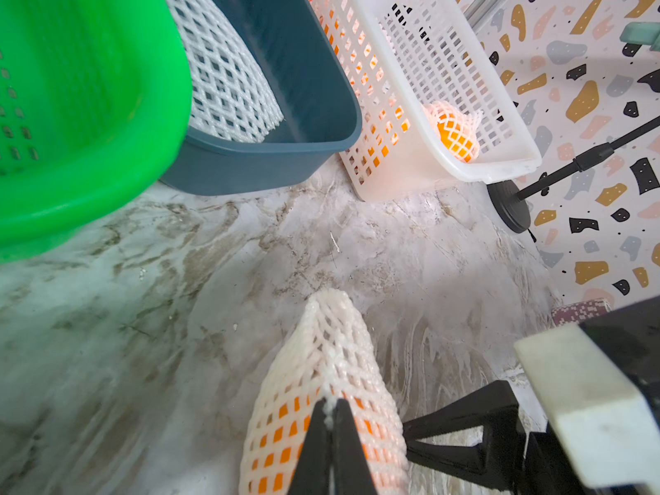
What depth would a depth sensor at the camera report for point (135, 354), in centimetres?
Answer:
13.6 centimetres.
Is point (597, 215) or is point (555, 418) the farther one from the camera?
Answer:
Point (597, 215).
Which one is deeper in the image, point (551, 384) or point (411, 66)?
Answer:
Point (411, 66).
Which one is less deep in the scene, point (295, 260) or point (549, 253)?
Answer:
Point (295, 260).
